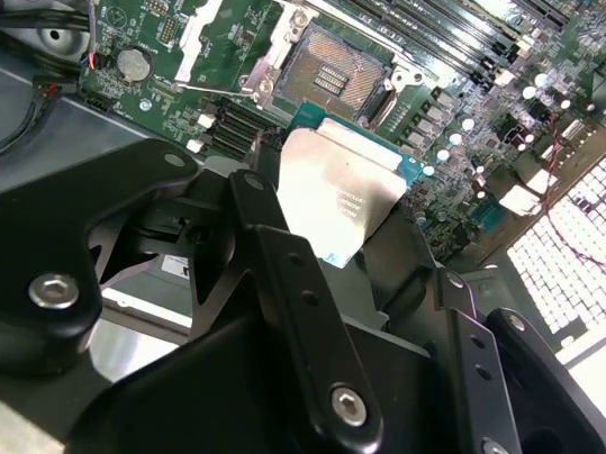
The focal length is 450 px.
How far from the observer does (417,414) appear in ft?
0.255

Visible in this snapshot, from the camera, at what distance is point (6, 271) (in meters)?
0.061

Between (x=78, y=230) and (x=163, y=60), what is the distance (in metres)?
0.233

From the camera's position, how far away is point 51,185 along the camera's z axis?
0.261 feet

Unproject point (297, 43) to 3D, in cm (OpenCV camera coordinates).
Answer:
(-0.3, -11.1, 26.4)

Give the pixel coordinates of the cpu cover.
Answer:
[202, 25]

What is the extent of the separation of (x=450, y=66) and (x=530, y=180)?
0.092 meters

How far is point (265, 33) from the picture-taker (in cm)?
26.4

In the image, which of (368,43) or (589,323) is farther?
(368,43)

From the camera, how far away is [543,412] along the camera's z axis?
95 mm

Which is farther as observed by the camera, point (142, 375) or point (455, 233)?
point (455, 233)

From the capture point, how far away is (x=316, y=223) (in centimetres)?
15.5

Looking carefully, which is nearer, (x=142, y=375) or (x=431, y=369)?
(x=142, y=375)

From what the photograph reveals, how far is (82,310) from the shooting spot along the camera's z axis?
62mm

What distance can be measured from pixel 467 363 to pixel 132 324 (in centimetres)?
15.5

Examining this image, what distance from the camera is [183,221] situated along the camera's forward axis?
104 mm

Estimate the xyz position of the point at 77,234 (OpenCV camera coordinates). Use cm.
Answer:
(-3.7, 0.1, 7.3)

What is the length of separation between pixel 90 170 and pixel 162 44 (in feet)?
0.694
